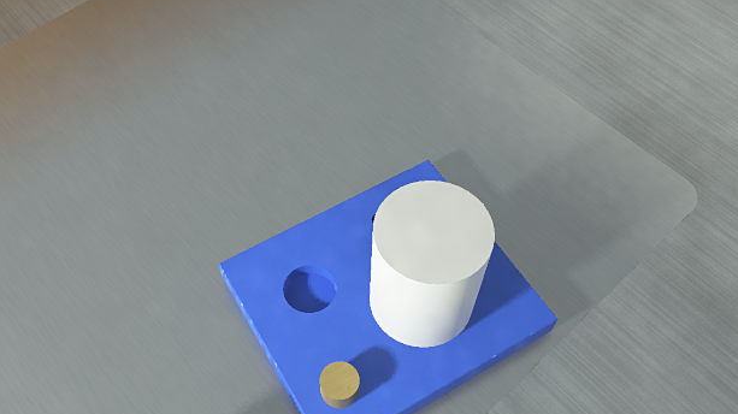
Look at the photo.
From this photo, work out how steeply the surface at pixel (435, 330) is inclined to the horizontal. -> 90 degrees.
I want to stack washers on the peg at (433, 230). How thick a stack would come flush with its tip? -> 6 centimetres.
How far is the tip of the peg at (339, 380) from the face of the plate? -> 1 centimetre.
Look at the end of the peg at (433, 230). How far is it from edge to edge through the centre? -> 4 centimetres.
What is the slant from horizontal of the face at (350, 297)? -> 0 degrees.
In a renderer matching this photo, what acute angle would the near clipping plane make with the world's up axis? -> 57 degrees.
